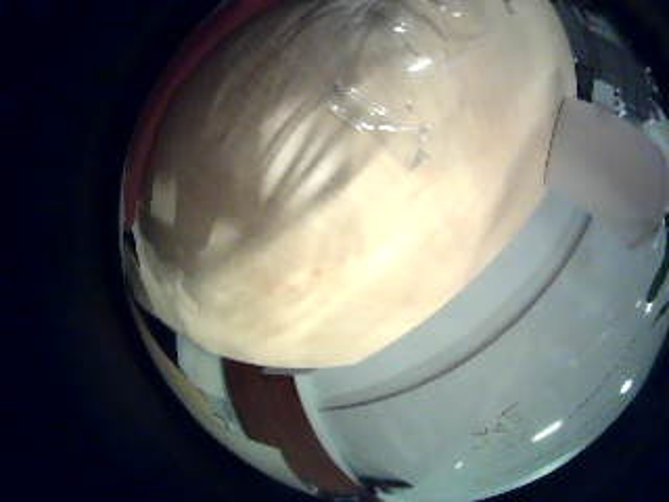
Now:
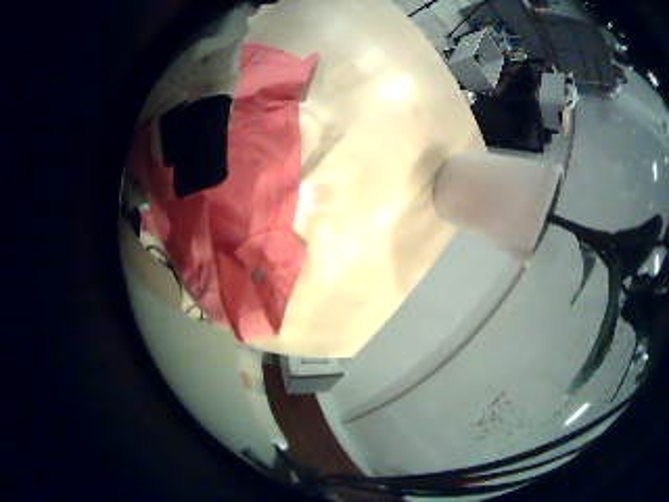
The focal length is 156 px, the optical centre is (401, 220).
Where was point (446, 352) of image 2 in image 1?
[458, 354]
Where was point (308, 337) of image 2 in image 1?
[294, 349]
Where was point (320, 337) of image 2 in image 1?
[316, 349]
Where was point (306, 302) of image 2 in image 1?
[294, 294]
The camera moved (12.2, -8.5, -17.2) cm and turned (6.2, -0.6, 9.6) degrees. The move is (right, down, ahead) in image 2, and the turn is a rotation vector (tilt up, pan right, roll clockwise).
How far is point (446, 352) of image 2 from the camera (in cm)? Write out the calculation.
Same point in image 1: (458, 354)
Lens distortion: too large to triangulate
Depth ≈ 62.9 cm
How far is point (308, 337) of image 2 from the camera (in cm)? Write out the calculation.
Same point in image 1: (294, 349)
Lens distortion: too large to triangulate
Depth ≈ 29.2 cm
